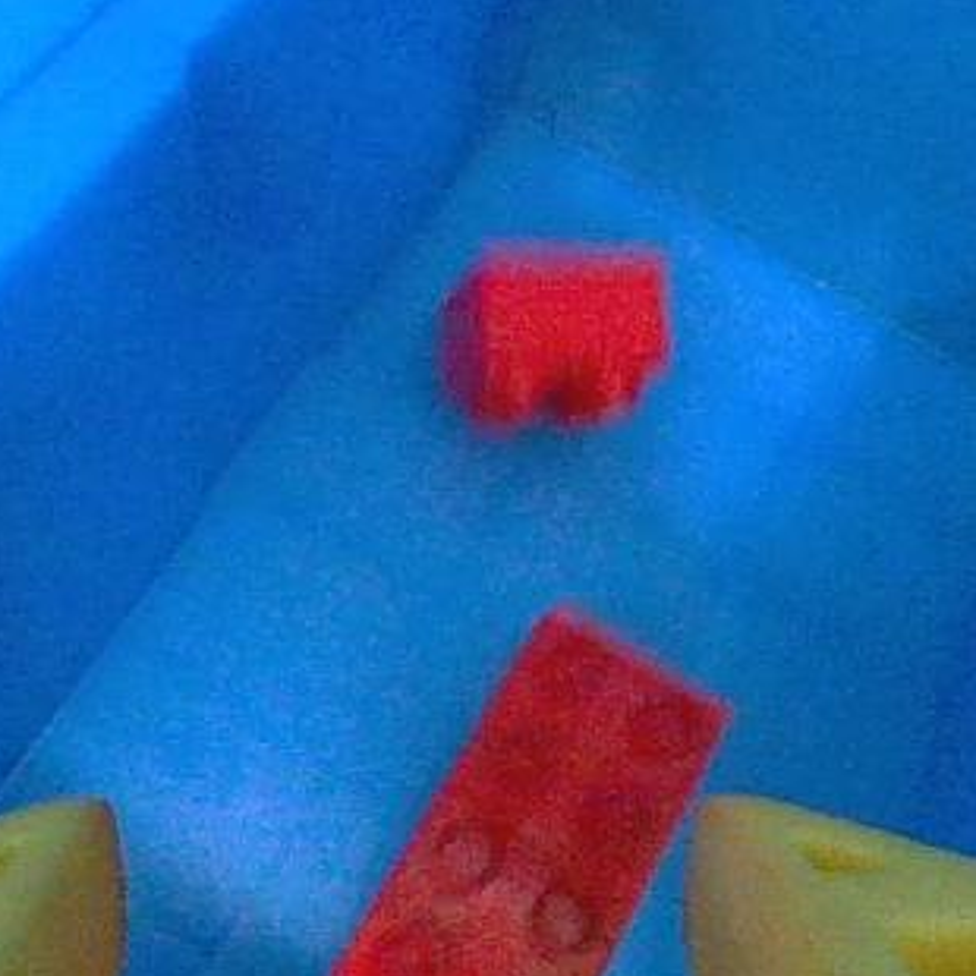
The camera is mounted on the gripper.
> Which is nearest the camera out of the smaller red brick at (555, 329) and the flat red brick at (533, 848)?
the flat red brick
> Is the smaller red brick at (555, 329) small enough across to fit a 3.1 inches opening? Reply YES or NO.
YES
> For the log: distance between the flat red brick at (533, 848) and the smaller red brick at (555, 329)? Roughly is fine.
~8 centimetres
